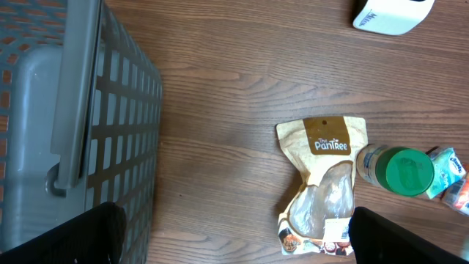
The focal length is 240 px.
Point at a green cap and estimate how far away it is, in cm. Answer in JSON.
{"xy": [404, 165], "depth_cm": 32.1}
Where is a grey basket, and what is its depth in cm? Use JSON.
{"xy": [82, 92], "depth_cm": 13.2}
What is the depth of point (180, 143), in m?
0.409
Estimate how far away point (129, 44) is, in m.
0.224
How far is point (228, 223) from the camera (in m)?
0.411
